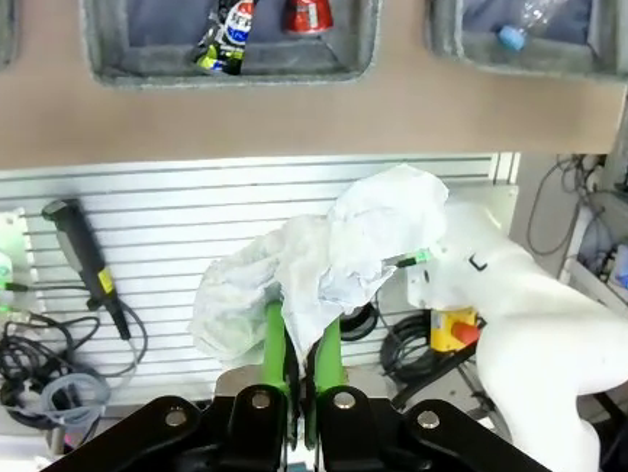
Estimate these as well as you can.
Query: Please estimate how far the crumpled white paper wad at (x=319, y=257) lies from pixel (x=161, y=87).
Result: ~38.7 centimeters
Query: farther from camera: the crumpled white paper wad at (x=319, y=257) or pixel (x=393, y=144)?
Result: Pixel (x=393, y=144) lies farther out.
Query: From the viewpoint of this shot, is pixel (x=161, y=87) under 90 centimeters away?
Result: Yes
Query: Looking at this photo, what's the depth of pixel (x=486, y=167)?
Result: 86.1 centimeters from the camera.
Query: From the camera's point of view, is pixel (x=41, y=6) more than 20 centimeters away?
Result: Yes
Query: Is the camera more than 50 centimeters away from pixel (x=41, y=292)?
Result: Yes
Query: Would you say pixel (x=9, y=272) sits under 100 centimeters away from the camera?
Result: Yes
Query: Work out how far pixel (x=463, y=169) is from the camera's viewpoint.
Result: Looks like 85.2 centimeters.
